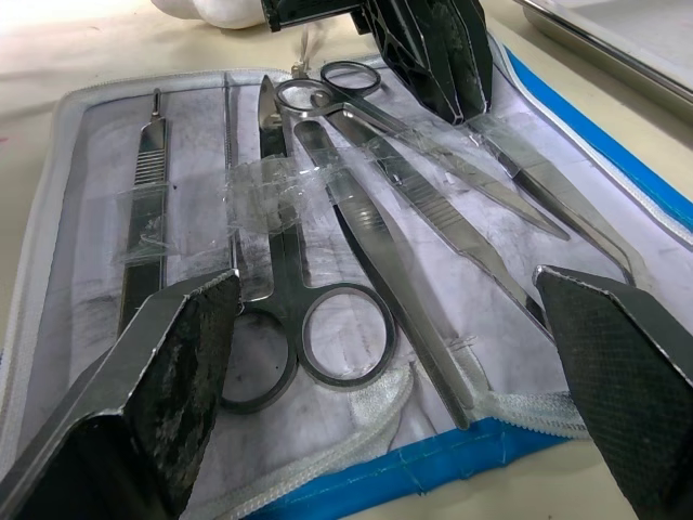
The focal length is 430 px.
Prompt: Depth of the spot at pixel (336, 109) from the viewer? [centimeters]
Response: 15.7

Prompt: distance camera the spot at pixel (325, 76)
[centimeters]
Response: 17.5

Prompt: Of the spot at pixel (402, 144) and the spot at pixel (226, 277), which is a longer way from the camera?
Response: spot at pixel (402, 144)

Prompt: depth of the spot at pixel (52, 143)
[centimeters]
Response: 15.1

Prompt: If I'm looking through this camera, how far away is the spot at pixel (360, 220)? [centimeters]
Response: 11.8

Prompt: i need the depth for the spot at pixel (382, 503)
[centimeters]
Response: 7.7

Prompt: Can you estimate how far the spot at pixel (360, 220) is from the spot at pixel (226, 277)? [centimeters]
Response: 4.0

Prompt: What's the spatial distance between the spot at pixel (382, 503) and the spot at pixel (336, 109)? [centimeters]
Response: 12.8

